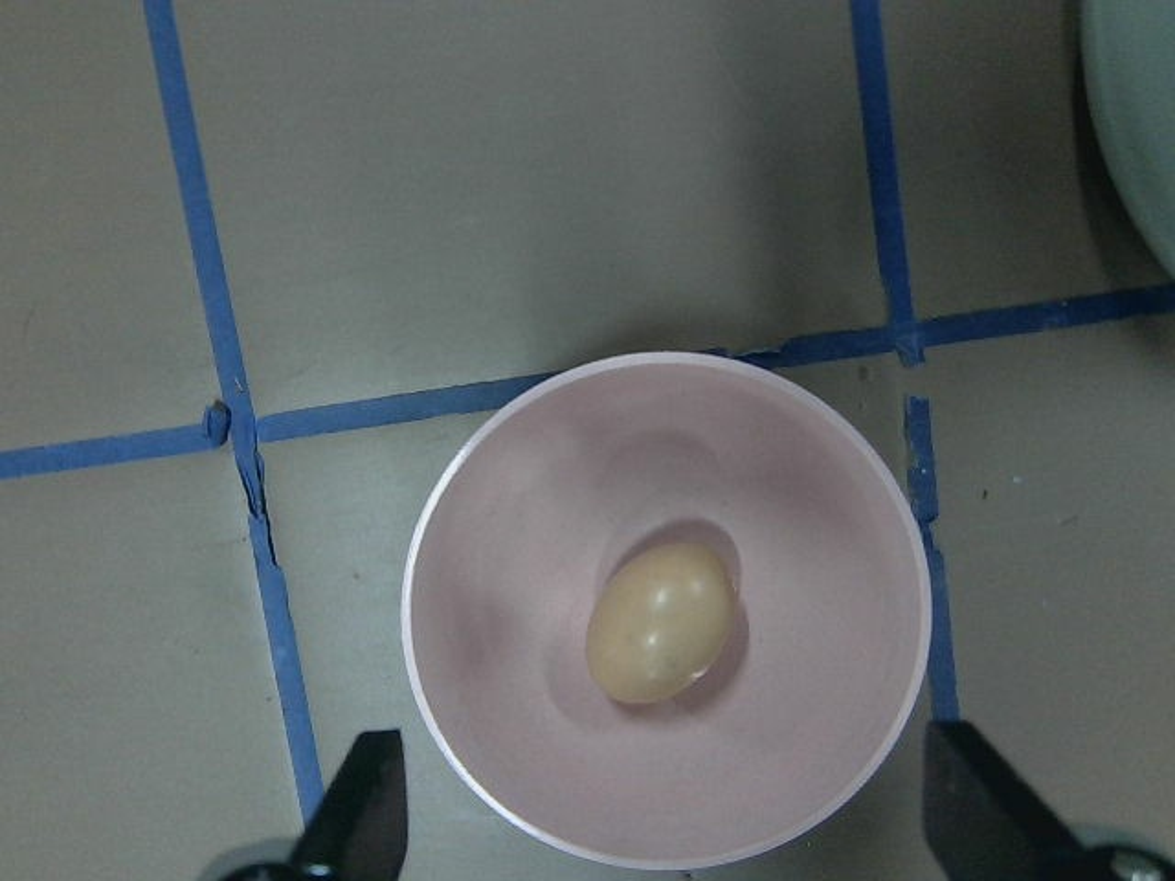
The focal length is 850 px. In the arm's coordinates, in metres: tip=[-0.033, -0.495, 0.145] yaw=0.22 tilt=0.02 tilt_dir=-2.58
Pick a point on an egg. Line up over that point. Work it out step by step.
Egg: at (663, 615)
Going straight down, the gripper lands at: (638, 583)
Offset right in the image ≈ 0.008 m
Offset up in the image ≈ -0.010 m
Image right, in the arm's axes = (cos(yaw), sin(yaw)) = (cos(0.22), sin(0.22)) = (0.976, 0.218)
Image up, in the arm's axes = (-sin(yaw), cos(yaw)) = (-0.218, 0.976)
Move = offset right × image right + offset up × image up = 0.008 × (0.976, 0.218) + (-0.010) × (-0.218, 0.976) = (0.010, -0.008) m
Goal = tip + move = (-0.033, -0.495) + (0.010, -0.008) = (-0.023, -0.503) m
Length of the move = √(0.010² + (-0.008)²) = 0.013 m
Lined up before moving (within 0.02 m)? 0.013 < 0.02, so yes
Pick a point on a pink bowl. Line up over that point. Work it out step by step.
Pink bowl: at (630, 454)
Going straight down, the gripper lands at: (638, 583)
Offset right in the image ≈ -0.002 m
Offset up in the image ≈ 0.038 m
Image right, in the arm's axes = (cos(yaw), sin(yaw)) = (cos(0.22), sin(0.22)) = (0.976, 0.218)
Image up, in the arm's axes = (-sin(yaw), cos(yaw)) = (-0.218, 0.976)
Move = offset right × image right + offset up × image up = -0.002 × (0.976, 0.218) + 0.038 × (-0.218, 0.976) = (-0.010, 0.037) m
Goal = tip + move = (-0.033, -0.495) + (-0.010, 0.037) = (-0.043, -0.458) m
Length of the move = √((-0.010)² + 0.037²) = 0.038 m
Lined up before moving (within 0.02 m)? 0.038 ≥ 0.02, so no
